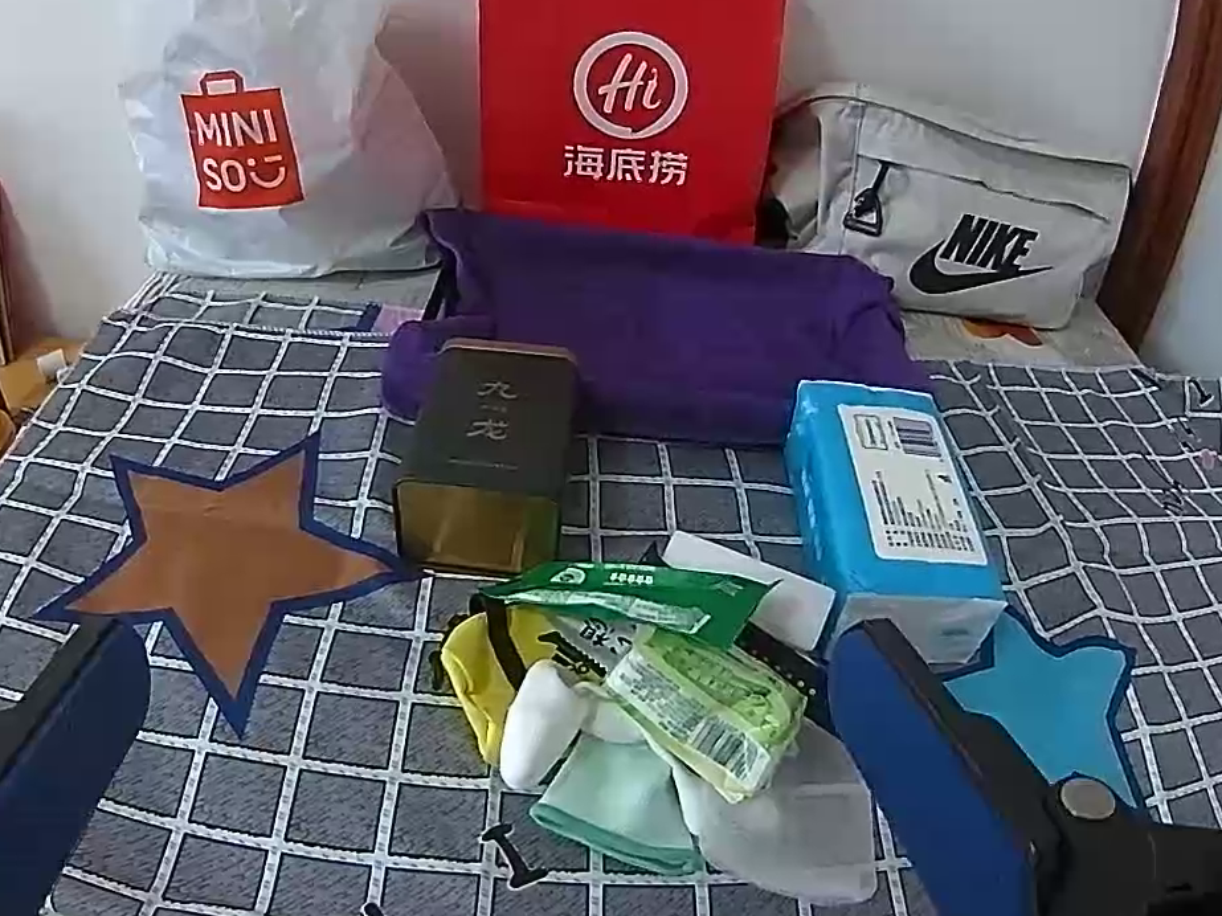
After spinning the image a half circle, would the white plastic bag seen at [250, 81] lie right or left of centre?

Right.

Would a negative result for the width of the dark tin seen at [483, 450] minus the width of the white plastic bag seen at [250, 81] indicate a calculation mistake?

No.

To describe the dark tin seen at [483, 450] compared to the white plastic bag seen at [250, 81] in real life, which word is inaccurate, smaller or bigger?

Bigger.

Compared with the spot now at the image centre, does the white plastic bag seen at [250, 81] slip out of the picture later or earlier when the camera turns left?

Later.

